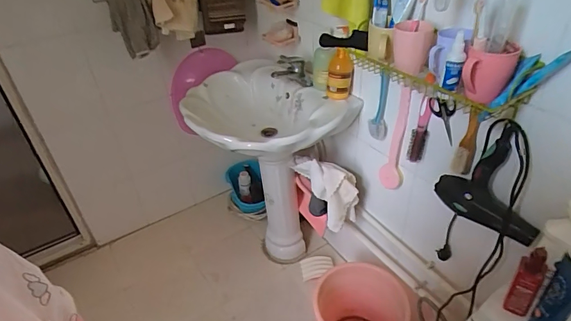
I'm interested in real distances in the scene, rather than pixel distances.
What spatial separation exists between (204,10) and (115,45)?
0.323 metres

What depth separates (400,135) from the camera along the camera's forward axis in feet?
3.719

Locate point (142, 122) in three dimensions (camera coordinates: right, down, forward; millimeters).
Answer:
(-571, -153, 1546)

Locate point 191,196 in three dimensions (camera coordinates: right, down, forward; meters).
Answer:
(-0.474, 0.179, 1.948)

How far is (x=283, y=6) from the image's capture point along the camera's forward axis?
123.5 cm

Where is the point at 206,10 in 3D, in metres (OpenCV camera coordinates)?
(-0.261, -0.497, 1.283)

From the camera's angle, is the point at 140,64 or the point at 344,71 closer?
the point at 344,71

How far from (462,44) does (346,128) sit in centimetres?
58.8

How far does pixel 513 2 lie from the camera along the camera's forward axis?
704 mm

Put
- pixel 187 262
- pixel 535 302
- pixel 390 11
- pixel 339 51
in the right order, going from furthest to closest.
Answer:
1. pixel 187 262
2. pixel 339 51
3. pixel 390 11
4. pixel 535 302

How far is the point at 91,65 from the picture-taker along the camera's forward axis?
4.471ft

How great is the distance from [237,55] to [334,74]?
1.669 feet

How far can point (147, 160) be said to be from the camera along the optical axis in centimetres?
166.6

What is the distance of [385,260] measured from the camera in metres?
1.391

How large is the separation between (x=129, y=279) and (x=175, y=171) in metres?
0.515

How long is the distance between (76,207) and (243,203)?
72.7 centimetres

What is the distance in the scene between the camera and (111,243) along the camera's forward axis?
181.5 centimetres

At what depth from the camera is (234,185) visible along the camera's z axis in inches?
75.69

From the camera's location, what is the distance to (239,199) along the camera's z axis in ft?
6.296

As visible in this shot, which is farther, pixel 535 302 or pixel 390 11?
pixel 390 11

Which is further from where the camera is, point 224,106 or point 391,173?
point 224,106

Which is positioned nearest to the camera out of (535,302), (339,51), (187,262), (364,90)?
(535,302)

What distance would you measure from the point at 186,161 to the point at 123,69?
577 mm
